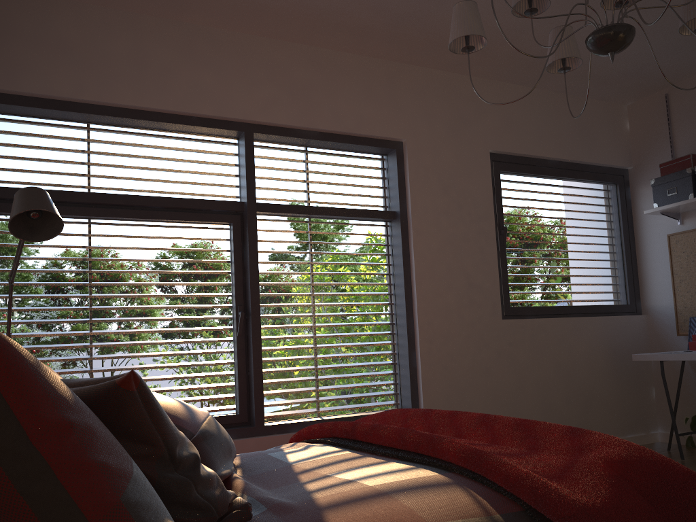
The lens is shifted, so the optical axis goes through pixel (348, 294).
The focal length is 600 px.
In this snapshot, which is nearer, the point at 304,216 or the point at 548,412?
the point at 304,216

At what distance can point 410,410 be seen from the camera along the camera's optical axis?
8.37 feet

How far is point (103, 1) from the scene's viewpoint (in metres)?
3.37

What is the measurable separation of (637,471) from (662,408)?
159 inches

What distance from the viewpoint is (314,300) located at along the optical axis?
3992 millimetres

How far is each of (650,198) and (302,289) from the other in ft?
10.4

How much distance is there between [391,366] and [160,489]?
121 inches

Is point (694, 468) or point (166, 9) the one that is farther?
point (694, 468)

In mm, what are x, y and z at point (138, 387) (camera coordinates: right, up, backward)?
(-389, -172, -1116)

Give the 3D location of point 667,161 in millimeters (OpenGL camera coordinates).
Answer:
(2499, 1039, -4712)

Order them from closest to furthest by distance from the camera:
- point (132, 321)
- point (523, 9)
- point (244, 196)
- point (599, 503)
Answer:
point (599, 503)
point (523, 9)
point (132, 321)
point (244, 196)

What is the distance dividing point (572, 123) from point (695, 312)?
5.90 feet

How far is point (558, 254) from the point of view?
4.86 meters

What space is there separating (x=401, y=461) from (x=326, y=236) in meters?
2.42

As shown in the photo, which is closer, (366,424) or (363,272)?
(366,424)

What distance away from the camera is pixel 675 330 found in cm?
491

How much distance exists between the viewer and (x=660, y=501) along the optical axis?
141cm

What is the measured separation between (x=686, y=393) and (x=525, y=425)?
361 centimetres

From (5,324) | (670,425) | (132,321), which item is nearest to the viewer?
(5,324)

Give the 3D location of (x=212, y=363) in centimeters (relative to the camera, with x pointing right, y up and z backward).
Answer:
(-82, -42, -365)

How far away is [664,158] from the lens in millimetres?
4985

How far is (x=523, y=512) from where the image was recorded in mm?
1395

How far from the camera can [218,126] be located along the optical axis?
12.1 ft
